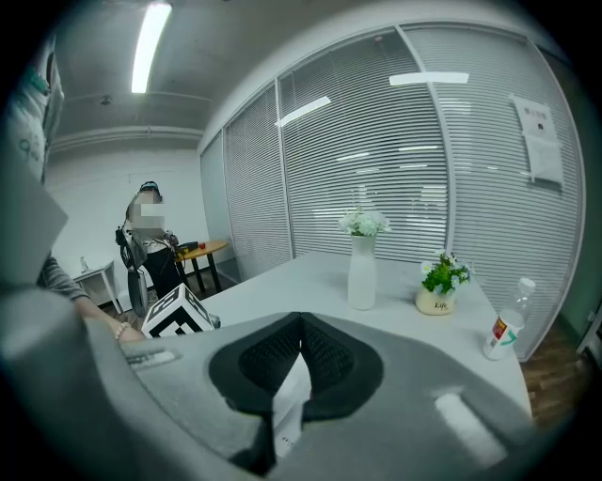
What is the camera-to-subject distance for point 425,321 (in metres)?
0.297

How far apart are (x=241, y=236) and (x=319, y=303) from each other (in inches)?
62.48

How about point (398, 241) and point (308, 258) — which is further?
point (308, 258)

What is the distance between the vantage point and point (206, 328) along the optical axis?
5.05 inches

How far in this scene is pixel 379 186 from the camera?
2.424 feet

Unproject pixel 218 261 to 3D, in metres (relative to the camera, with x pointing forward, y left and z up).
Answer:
(2.556, 1.652, -0.403)

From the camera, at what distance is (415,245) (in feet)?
2.247

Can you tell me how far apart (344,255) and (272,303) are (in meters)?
0.636

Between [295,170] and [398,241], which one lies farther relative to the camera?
[295,170]

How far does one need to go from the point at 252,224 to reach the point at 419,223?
4.976 feet

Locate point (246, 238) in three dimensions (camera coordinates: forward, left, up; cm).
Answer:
(169.9, 69.0, 3.9)

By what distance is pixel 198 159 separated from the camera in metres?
2.348

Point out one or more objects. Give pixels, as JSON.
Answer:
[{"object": "person", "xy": [146, 245]}]

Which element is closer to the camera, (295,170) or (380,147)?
(380,147)

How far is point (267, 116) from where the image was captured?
109.5 centimetres

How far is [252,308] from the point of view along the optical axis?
465 mm

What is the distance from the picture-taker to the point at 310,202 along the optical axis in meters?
1.047

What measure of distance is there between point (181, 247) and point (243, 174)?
3.796 ft
